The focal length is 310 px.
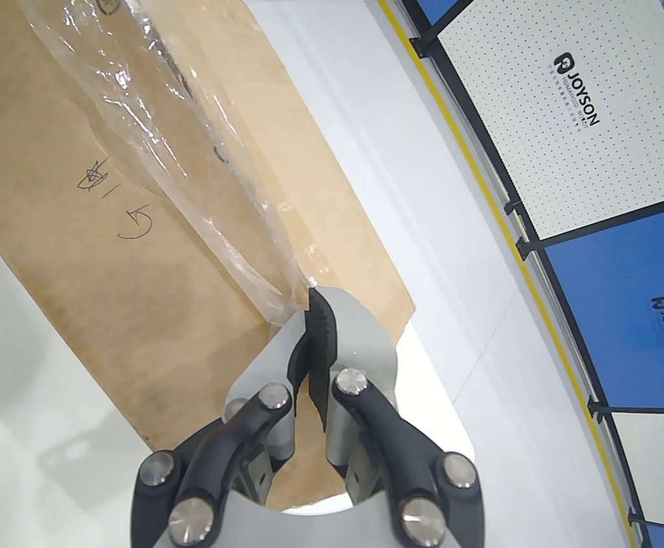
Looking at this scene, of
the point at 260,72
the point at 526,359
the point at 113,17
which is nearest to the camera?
the point at 113,17

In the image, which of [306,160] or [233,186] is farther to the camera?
[306,160]

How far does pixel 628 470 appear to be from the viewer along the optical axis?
232.0 centimetres

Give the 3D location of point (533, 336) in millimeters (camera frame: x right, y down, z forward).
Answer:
(1299, 424, 2000)

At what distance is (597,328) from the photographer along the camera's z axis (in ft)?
6.859

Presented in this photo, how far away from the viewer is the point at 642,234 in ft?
5.619

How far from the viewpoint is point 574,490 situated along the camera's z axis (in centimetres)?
194.1

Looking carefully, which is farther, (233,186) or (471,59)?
(471,59)

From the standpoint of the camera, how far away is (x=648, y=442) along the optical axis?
2135 mm

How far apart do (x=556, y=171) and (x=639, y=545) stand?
3.383 meters

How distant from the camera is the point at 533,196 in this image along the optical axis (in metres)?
2.001

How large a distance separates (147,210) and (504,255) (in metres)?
2.184

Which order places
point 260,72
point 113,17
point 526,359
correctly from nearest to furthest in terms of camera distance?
point 113,17
point 260,72
point 526,359

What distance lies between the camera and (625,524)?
7.656 ft

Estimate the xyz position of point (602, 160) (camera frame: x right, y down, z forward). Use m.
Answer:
(1.469, -0.612, 1.689)

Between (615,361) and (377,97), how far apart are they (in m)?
2.342

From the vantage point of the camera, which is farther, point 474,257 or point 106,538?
point 474,257

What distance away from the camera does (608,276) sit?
6.307 feet

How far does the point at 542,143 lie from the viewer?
1.839 meters

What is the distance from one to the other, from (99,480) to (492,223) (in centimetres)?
216.8

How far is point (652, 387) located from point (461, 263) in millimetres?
1703

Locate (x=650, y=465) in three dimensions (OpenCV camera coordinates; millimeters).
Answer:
(2471, 1473, 2183)

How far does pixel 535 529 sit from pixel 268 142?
241.9 cm
